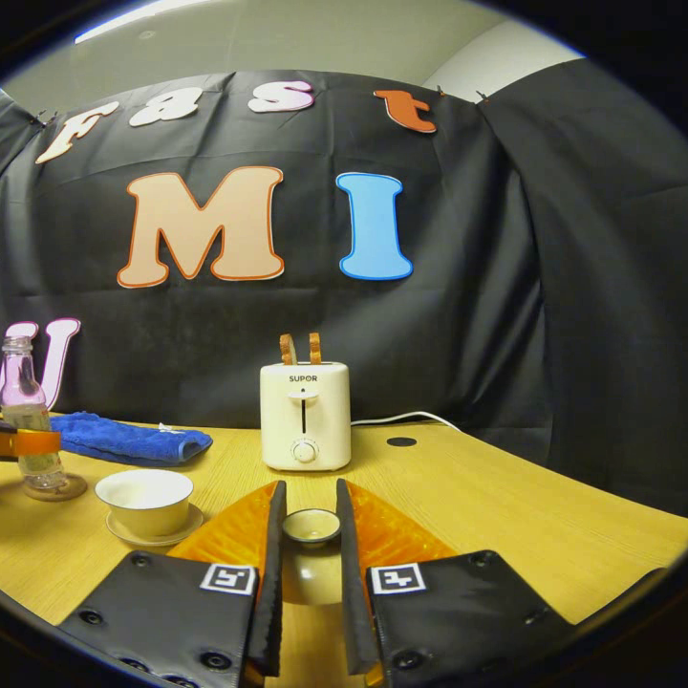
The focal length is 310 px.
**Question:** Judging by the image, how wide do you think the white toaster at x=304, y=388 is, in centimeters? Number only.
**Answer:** 12.9

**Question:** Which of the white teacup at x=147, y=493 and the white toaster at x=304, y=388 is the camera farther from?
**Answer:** white toaster

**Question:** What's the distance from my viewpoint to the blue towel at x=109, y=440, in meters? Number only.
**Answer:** 0.404

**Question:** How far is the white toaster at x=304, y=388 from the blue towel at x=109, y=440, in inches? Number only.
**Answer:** 13.5

